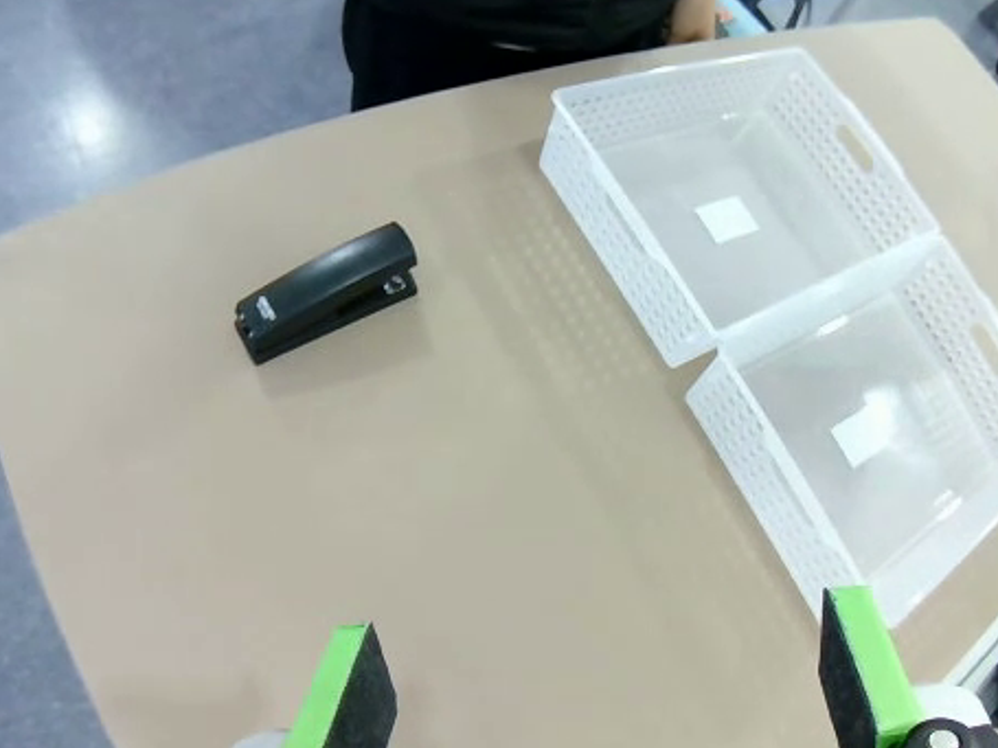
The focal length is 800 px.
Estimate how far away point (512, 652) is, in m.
0.456
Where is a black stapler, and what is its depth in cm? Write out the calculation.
Pixel: (363, 277)
Endpoints: (240, 332), (414, 253)
Size in the image = √((414 - 240)² + (332 - 253)²) = 191 px
Actual size ≈ 11.6 cm
Distance from the camera = focal length · actual size / size in the image = 800 · 11.6 / 191 = 48.6 cm
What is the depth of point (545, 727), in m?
0.443
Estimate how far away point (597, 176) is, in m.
0.528
